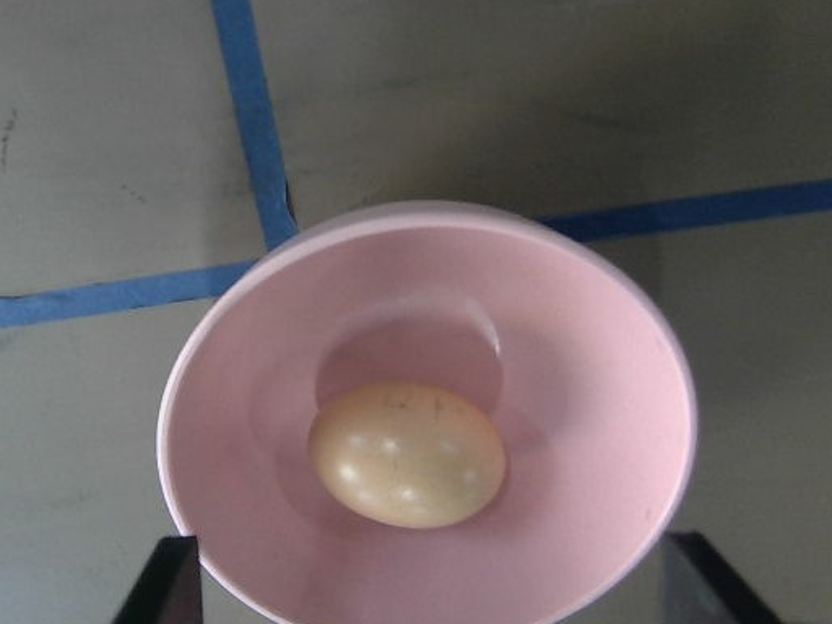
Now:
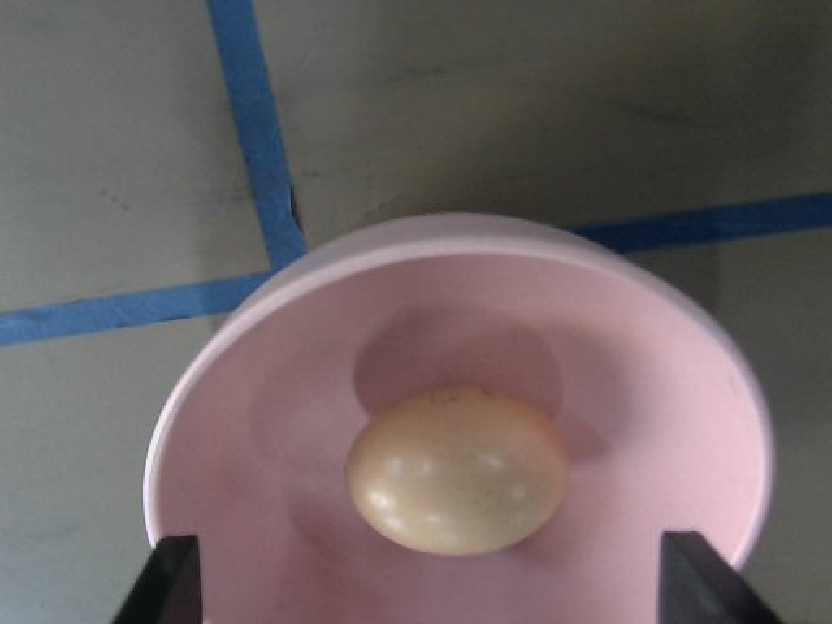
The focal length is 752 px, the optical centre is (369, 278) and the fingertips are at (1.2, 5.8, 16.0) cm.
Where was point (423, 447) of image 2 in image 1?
[385, 423]
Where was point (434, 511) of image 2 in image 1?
[397, 486]
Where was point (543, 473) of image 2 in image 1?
[492, 451]
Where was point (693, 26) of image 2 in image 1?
[629, 46]
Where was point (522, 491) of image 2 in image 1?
[472, 470]
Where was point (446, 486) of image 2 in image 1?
[405, 464]
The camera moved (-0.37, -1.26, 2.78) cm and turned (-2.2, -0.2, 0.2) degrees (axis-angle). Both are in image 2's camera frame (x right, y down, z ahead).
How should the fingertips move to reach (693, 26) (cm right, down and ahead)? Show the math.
In image 1: (629, 46)
Lens distortion: small
With the camera's turn undone = (629, 46) rotated by (2.2, 0.2, -0.2) degrees = (634, 13)
Disparity in x = 634 - 693 = -59 px
Pixels from centre = 634 - 369 = 265 px
Depth = (focal length * move right - pixels from centre * move ahead) / disparity = (752 * (-0.37) - 265 * 2.78) / (-59) = (-278.24 - 736.7) / (-59) = -1014.94 / (-59) = 17.2 cm
Right of the camera = (x - centre x) * depth / focal length = (693 - 369) * 17.2 / 752 = 7.4 cm
Down from the camera = (y - centre y) * depth / focal length = (26 - 278) * 17.2 / 752 = -5.8 cm
From the fingertips = (right, down, depth) - fingertips = (7.4, -5.8, 17.2) - (1.2, 5.8, 16.0) = (6.2, -11.6, 1.2) cm
Would closing now pinch that exact spot? no
